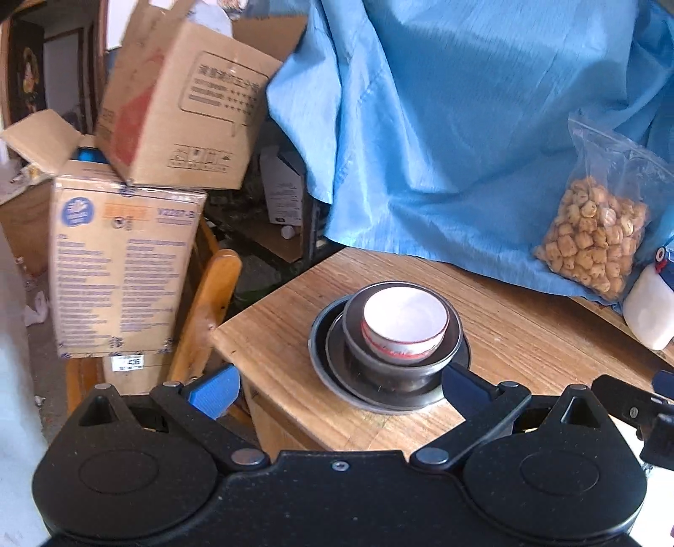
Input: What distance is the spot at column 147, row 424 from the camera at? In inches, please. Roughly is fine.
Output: 3
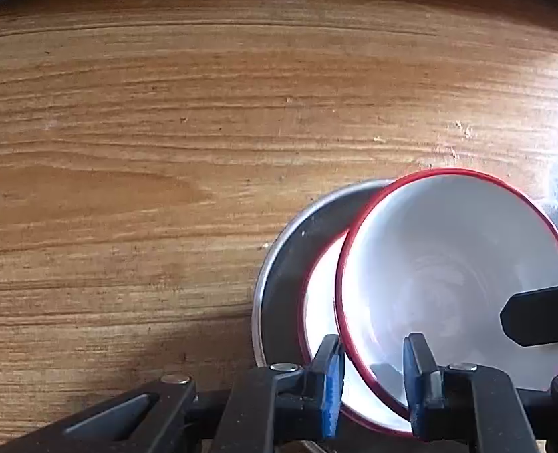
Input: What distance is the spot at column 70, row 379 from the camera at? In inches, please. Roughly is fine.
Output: 8
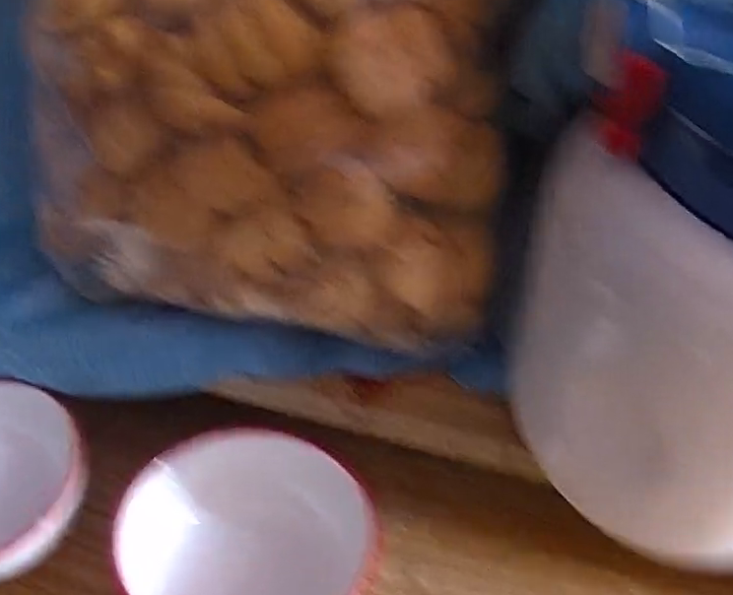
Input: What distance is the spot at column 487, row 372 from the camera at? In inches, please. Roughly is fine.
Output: 10
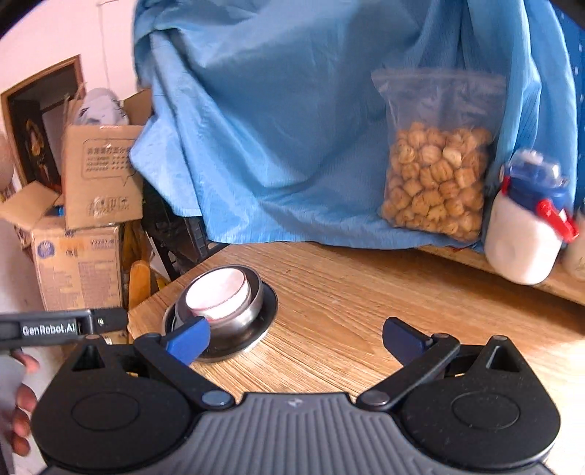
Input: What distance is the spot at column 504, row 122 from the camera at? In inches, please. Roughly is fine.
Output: 9
